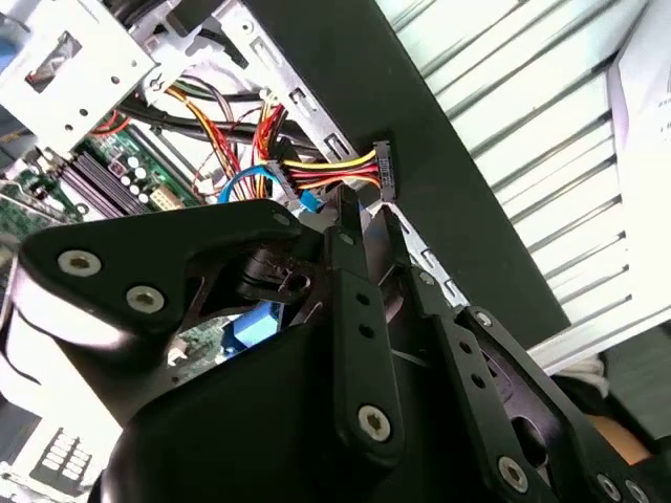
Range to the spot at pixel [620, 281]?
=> 419 millimeters
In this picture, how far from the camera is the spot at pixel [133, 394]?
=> 69 millimeters
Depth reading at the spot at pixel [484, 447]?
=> 68 millimeters
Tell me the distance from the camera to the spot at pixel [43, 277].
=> 64 millimeters
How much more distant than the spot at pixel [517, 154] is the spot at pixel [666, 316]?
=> 92 millimeters
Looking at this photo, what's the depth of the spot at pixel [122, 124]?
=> 299 millimeters
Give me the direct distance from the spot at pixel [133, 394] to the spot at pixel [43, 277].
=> 24 millimeters
